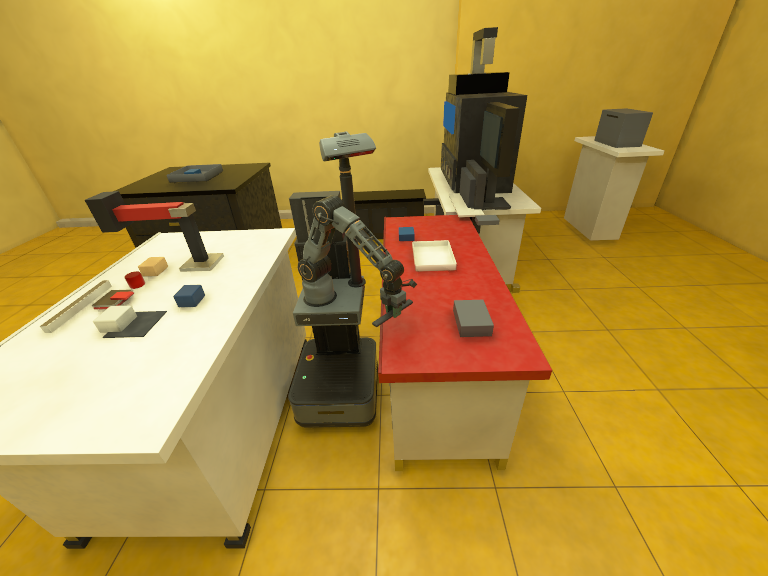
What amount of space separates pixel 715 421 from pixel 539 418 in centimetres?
92.2

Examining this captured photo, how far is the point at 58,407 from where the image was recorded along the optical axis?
39.47 inches

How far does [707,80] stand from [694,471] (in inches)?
170.07

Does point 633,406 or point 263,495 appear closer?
point 263,495

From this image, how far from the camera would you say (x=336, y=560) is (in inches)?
53.96

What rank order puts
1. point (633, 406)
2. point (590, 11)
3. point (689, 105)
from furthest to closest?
point (689, 105) > point (590, 11) > point (633, 406)

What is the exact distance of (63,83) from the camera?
12.989 ft

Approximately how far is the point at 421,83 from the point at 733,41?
314.7cm

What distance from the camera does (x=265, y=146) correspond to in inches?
169.44

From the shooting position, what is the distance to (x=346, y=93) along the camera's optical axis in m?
3.971

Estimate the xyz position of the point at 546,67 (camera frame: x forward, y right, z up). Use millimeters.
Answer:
(3636, 1761, 2389)

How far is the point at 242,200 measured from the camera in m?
3.029

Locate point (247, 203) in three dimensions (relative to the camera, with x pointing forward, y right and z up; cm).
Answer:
(313.0, -127.3, 78.8)

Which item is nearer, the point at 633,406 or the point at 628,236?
the point at 633,406

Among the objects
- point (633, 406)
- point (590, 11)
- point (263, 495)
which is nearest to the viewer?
point (263, 495)

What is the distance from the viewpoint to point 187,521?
1.313 meters

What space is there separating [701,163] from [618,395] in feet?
11.515

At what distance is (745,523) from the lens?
4.635 ft

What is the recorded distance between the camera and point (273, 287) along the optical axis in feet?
5.959

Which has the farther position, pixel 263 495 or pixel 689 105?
pixel 689 105

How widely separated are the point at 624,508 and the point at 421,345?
118.8 centimetres

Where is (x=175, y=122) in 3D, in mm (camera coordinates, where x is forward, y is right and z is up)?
(4168, -2589, 2055)

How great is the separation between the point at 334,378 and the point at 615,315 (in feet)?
7.266
